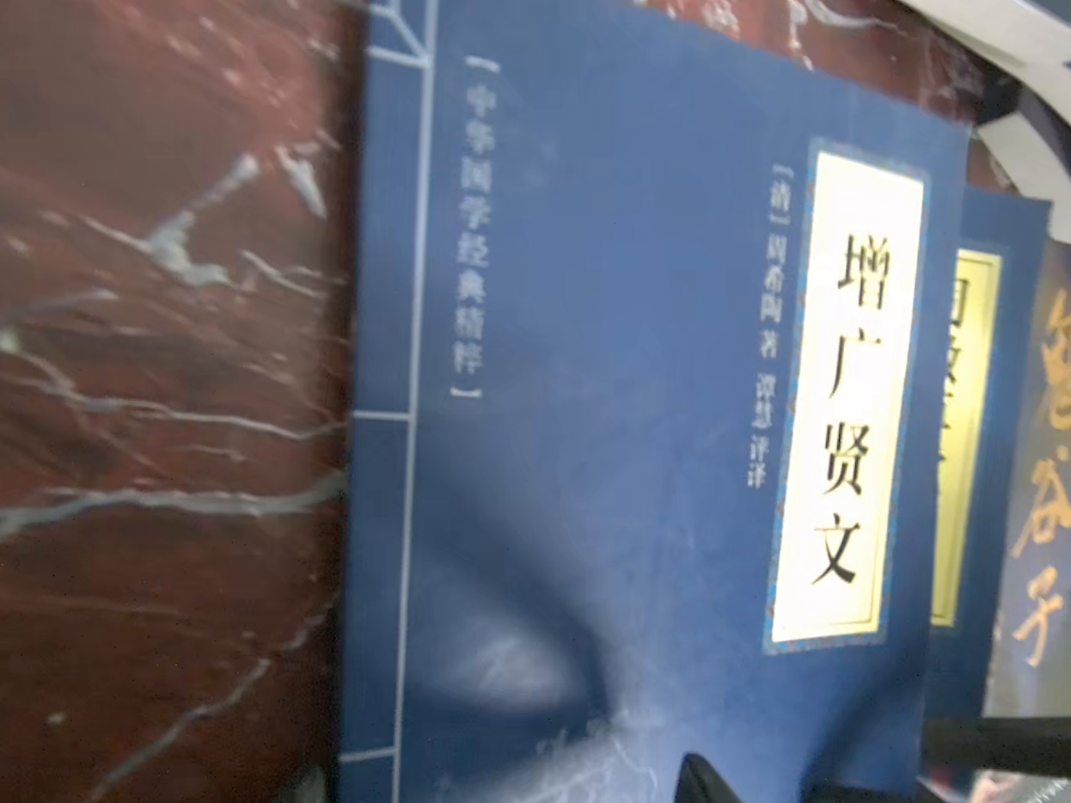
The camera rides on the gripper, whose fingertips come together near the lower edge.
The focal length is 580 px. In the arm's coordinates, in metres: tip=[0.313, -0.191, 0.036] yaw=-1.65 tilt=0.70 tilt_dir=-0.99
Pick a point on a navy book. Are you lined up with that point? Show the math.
Navy book: at (618, 474)
Where the gripper would land if it went straight down: (499, 776)
Error right in the image ≈ 0.022 m
Error up in the image ≈ 0.046 m
Image right, in the arm's axes = (cos(yaw), sin(yaw)) = (cos(-1.65), sin(-1.65)) = (-0.079, -0.997)
Image up, in the arm's axes = (-sin(yaw), cos(yaw)) = (0.997, -0.079)
Move = error right × image right + error up × image up = 0.022 × (-0.079, -0.997) + 0.046 × (0.997, -0.079) = (0.044, -0.026) m
New position = tip + move = (0.313, -0.191) + (0.044, -0.026) = (0.357, -0.217) m
Length of the move = √(0.044² + (-0.026)²) = 0.051 m
Lined up (within 0.02 m)? 0.051 ≥ 0.02, so no
